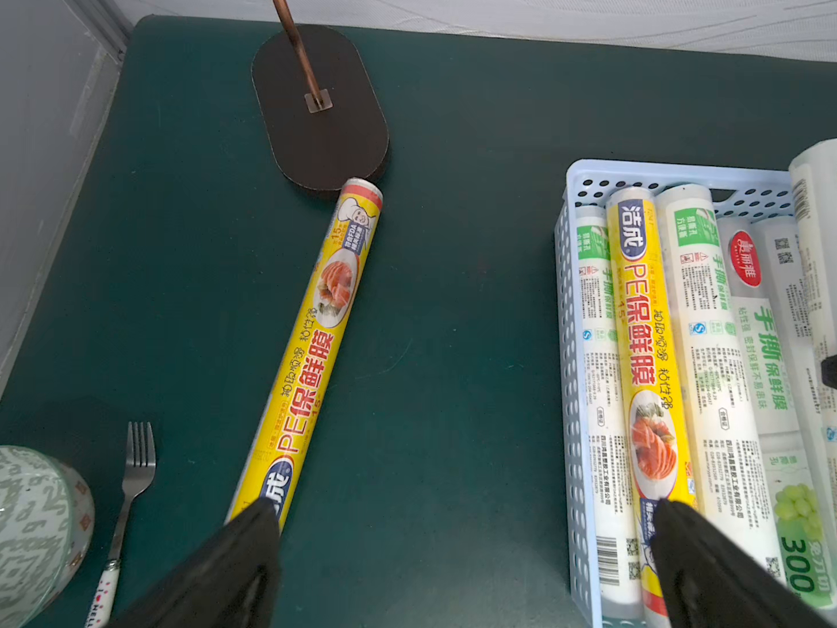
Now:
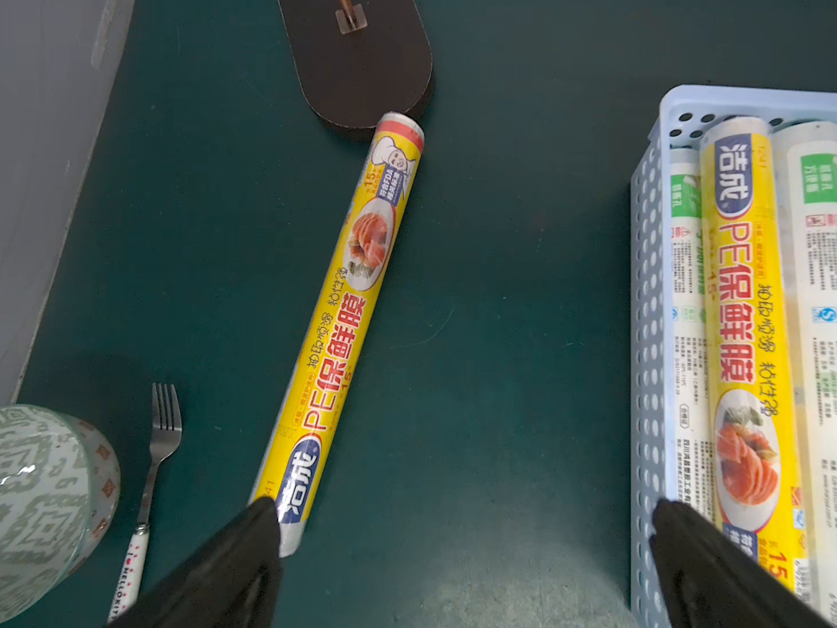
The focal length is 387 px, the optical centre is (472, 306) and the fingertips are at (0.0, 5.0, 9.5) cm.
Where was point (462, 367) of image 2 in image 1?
[419, 391]
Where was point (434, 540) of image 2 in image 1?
[398, 550]
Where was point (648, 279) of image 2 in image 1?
[568, 308]
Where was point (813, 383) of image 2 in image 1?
[693, 382]
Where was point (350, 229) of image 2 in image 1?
[319, 275]
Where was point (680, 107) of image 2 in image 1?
[583, 175]
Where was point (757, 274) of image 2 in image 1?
[653, 302]
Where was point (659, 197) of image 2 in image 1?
[570, 243]
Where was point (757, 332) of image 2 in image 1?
[656, 346]
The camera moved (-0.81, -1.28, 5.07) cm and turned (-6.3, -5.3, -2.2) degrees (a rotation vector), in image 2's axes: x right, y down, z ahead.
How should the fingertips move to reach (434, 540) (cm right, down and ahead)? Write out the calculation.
Match in image 1: (398, 550)
Lens distortion: small
Corrected for the turn = (398, 550) rotated by (6.3, 5.3, 2.2) degrees = (430, 489)
Shift in y = 489 - 540 = -51 px
Pixels from centre = 489 - 306 = 183 px
Depth = (focal length × move down - pixels from centre × move ahead) / shift = (387 × (-1.28) - 183 × 5.07) / (-51) = (-495.36 - 927.81) / (-51) = -1423.17 / (-51) = 27.9 cm
Right of the camera ≈ -2.7 cm
Down from the camera ≈ 15.9 cm
From the fingertips = (right, down, depth) - fingertips = (-2.7, 15.9, 27.9) - (0.0, 5.0, 9.5) = (-2.7, 10.9, 18.4) cm
Between the fingers? no
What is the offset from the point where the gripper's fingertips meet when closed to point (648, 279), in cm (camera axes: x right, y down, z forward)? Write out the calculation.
Match in image 1: (568, 308)
Lens distortion: small
Corrected for the turn = (568, 308) rotated by (6.3, 5.3, 2.2) degrees = (608, 269)
Shift in x = 608 - 648 = -40 px
Pixels from centre = 608 - 472 = 136 px
Depth = (focal length × move right - pixels from centre × move ahead) / shift = (387 × (-0.81) - 136 × 5.07) / (-40) = (-313.47 - 689.52) / (-40) = -1002.99 / (-40) = 25.1 cm
Right of the camera = (x - centre x) × depth / focal length = (648 - 472) × 25.1 / 387 = 11.4 cm
Down from the camera = (y - centre y) × depth / focal length = (279 - 306) × 25.1 / 387 = -1.8 cm
From the fingertips = (right, down, depth) - fingertips = (11.4, -1.8, 25.1) - (0.0, 5.0, 9.5) = (11.4, -6.8, 15.6) cm
Between the fingers? no
